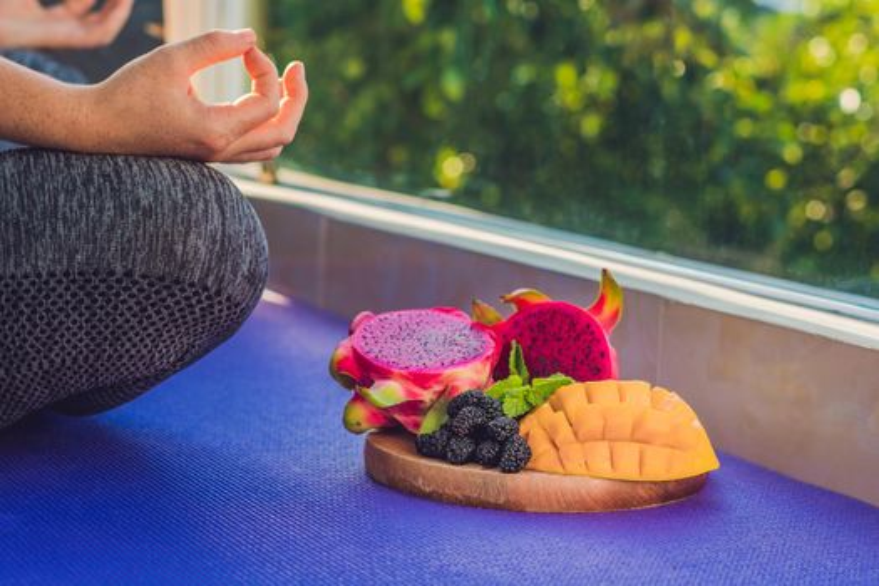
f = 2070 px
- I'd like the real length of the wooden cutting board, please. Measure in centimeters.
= 21
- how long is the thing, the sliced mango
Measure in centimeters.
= 12
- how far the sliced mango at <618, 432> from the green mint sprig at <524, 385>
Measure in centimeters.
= 9
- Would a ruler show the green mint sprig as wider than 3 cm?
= yes
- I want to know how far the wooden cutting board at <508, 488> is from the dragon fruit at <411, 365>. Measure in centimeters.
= 12
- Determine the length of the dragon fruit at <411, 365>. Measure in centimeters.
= 11
